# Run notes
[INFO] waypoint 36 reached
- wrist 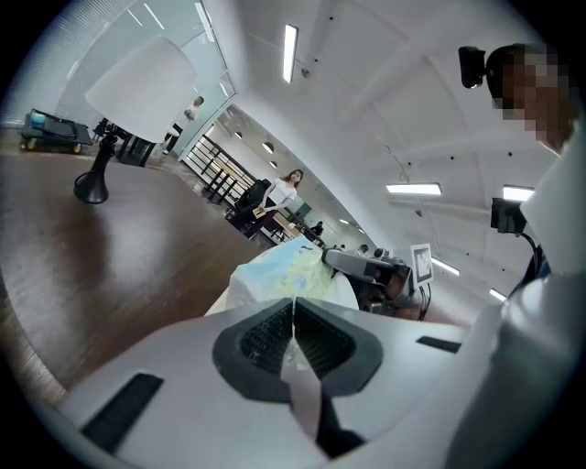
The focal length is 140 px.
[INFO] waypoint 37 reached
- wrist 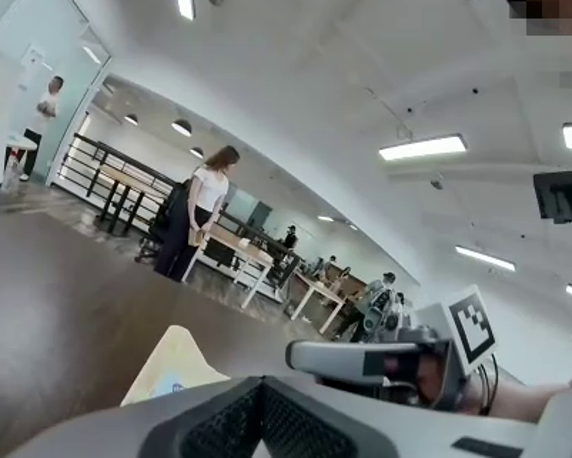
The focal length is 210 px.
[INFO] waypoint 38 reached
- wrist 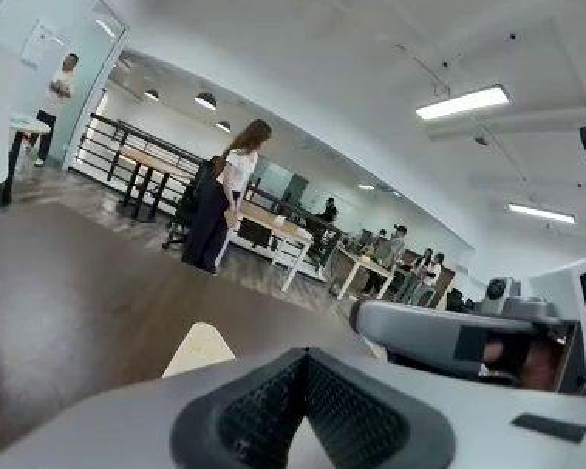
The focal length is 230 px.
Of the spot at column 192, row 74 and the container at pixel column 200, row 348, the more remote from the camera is the spot at column 192, row 74.
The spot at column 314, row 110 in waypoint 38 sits 11.0 ft from the camera.
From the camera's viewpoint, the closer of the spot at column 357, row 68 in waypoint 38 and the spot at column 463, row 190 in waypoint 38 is the spot at column 357, row 68 in waypoint 38.
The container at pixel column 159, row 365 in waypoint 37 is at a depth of 0.7 ft.
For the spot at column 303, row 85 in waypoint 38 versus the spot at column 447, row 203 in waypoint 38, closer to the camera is the spot at column 303, row 85 in waypoint 38.
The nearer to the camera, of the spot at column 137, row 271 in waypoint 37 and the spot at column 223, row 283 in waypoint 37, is the spot at column 137, row 271 in waypoint 37.
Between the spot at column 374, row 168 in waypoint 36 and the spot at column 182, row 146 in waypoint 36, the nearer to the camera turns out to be the spot at column 182, row 146 in waypoint 36.
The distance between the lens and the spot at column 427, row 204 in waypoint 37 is 14.2 ft.
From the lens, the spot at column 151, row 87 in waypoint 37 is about 9.2 ft away.
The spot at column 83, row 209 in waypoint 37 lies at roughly 8.2 ft from the camera.
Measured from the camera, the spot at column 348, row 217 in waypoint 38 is 17.0 ft away.
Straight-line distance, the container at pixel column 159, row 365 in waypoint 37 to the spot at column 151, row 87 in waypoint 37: 13.2 ft.
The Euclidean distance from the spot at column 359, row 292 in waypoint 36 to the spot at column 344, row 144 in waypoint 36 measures 13.5 ft.
